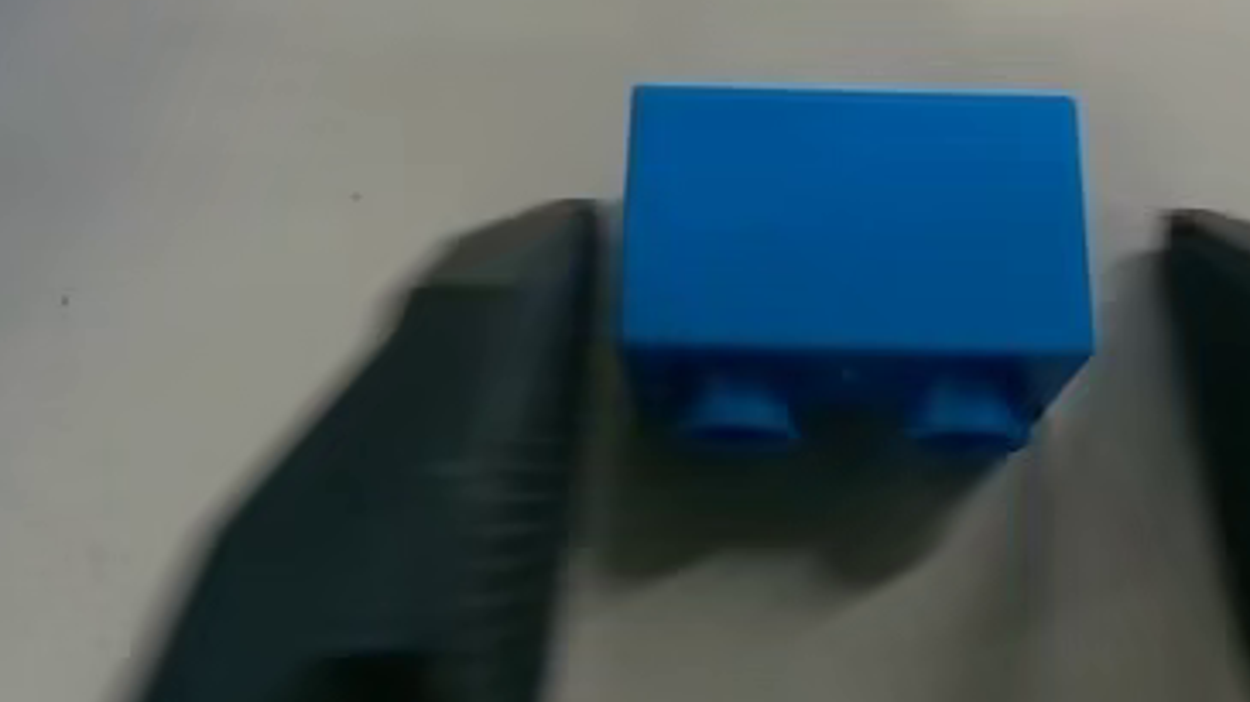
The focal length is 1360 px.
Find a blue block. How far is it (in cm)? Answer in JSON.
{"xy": [837, 251], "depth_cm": 8.6}
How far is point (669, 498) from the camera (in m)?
0.10
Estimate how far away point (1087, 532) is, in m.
0.10
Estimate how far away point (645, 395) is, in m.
0.09
